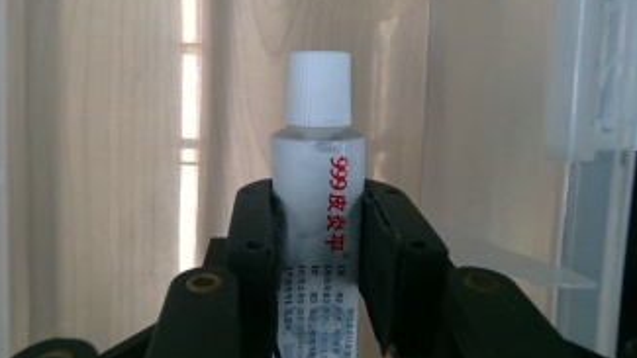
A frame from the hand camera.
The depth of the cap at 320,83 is 8.9 centimeters.
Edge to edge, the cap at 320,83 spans 1.3 centimeters.
